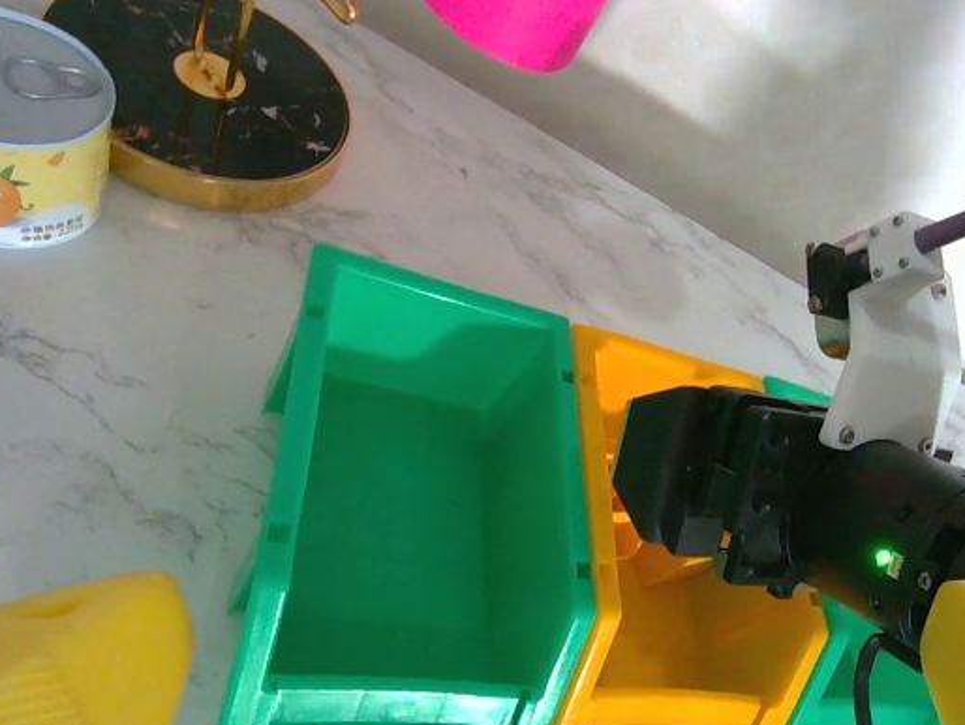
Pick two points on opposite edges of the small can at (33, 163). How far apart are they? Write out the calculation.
Actual size ≈ 9.4 cm
Endpoints: (33, 17), (33, 246)
Size in pixels = 246 − 17 = 229 px
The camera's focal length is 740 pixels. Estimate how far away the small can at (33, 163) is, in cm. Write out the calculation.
Depth = focal length × actual size ÷ size in pixels = 740 × 9.4 ÷ 229 = 30.4 cm
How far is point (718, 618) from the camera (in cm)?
37.5
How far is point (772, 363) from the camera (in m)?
0.55
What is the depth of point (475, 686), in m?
0.27
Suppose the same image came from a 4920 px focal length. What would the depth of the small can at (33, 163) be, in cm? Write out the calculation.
Depth = focal length × actual size ÷ size in pixels = 4920 × 9.4 ÷ 229 = 202.0 cm
